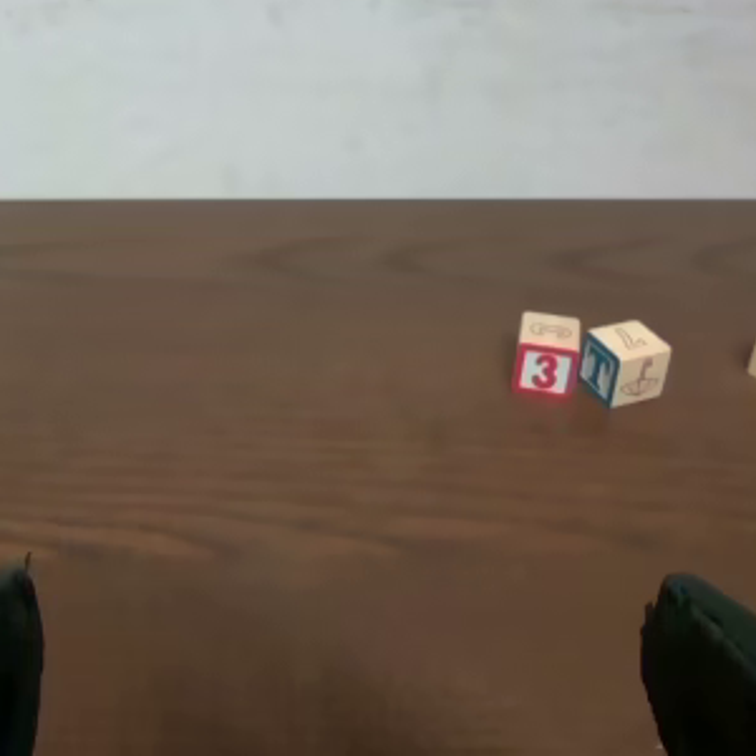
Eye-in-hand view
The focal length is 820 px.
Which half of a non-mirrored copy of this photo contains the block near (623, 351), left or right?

right

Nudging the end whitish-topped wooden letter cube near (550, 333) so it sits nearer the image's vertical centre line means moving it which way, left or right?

left

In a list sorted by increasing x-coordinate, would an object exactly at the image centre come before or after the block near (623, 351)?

before

